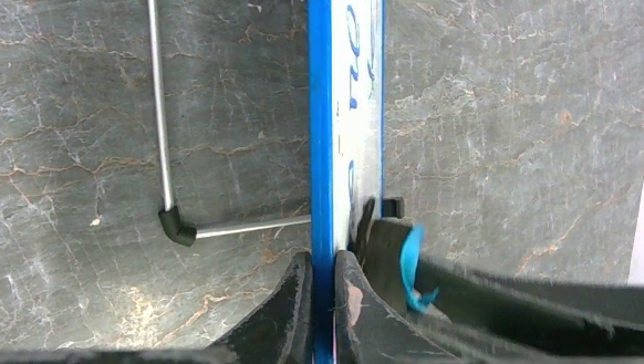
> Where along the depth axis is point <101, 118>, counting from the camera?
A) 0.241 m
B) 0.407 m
A) 0.241 m
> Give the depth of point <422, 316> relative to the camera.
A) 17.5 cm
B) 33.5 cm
A) 17.5 cm
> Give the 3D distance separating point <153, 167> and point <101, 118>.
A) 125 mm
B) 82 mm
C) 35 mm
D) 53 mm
C) 35 mm
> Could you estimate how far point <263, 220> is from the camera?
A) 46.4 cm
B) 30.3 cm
B) 30.3 cm
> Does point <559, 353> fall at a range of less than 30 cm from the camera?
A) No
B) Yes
B) Yes
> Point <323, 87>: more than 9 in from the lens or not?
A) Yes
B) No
B) No
